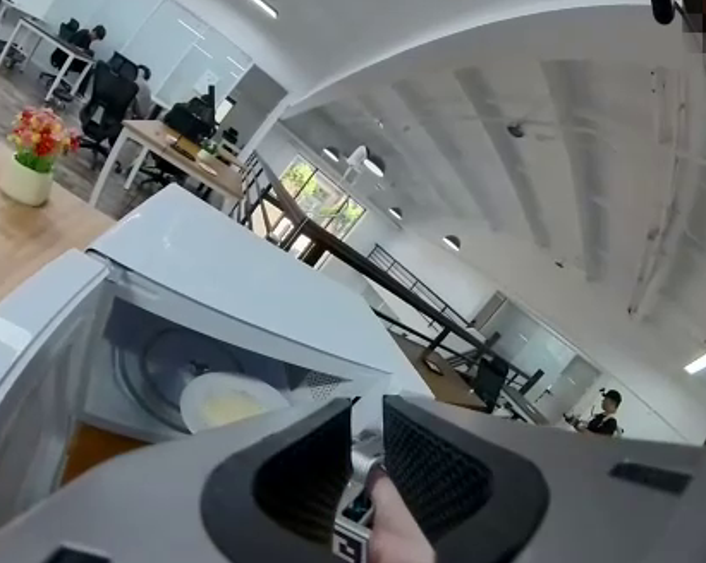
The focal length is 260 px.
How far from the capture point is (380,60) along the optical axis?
4.930 ft

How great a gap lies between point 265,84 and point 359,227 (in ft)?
12.923

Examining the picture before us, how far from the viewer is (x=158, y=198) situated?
0.283 meters

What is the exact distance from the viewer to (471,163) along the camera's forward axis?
4418 mm

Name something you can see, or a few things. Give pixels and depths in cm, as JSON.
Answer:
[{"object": "plate", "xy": [227, 405], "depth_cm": 34.4}]

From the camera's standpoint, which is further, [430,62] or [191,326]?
[430,62]

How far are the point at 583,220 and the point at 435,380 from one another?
160.94 inches

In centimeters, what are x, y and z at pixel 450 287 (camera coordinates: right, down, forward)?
(245.5, 16.6, 624.2)

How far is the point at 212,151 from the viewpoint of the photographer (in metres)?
1.876

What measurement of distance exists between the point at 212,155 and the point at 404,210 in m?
5.371

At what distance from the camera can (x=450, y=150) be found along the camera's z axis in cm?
449.5

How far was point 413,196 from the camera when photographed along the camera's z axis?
648.2 centimetres

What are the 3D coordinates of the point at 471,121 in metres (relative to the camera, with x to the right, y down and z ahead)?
(1.832, -2.502, 3.380)

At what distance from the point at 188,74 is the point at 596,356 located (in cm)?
1017.3

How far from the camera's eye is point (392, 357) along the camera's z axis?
1.307 ft

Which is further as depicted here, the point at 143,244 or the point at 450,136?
the point at 450,136

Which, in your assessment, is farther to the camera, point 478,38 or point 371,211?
point 371,211

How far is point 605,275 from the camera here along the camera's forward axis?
382.7 cm
